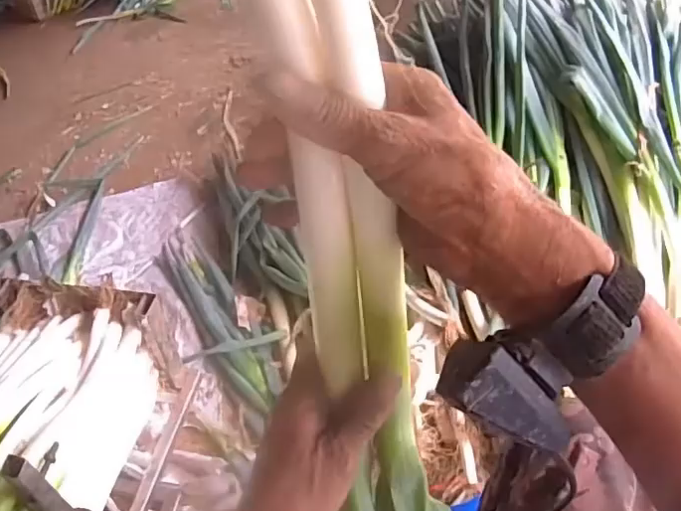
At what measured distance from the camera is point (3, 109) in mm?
2174

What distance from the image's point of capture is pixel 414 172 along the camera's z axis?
24.9cm

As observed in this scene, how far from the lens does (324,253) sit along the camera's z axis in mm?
312

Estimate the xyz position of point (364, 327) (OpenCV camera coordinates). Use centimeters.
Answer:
(1.3, 3.9, 32.7)

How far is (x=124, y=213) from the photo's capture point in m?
1.59

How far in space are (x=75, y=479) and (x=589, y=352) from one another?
25.61 inches

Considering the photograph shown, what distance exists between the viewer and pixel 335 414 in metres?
0.34

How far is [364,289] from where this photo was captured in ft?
1.04

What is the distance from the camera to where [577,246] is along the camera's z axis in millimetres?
244

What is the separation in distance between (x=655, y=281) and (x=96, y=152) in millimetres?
1607

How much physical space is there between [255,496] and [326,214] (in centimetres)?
15.9

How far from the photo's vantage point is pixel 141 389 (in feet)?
2.71

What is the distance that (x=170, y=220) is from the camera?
1563 mm

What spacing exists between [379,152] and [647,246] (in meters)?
0.82

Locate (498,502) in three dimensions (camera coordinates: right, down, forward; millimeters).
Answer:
(143, 212, 494)

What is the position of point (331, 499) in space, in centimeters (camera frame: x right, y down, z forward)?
(-0.3, 13.3, 31.6)
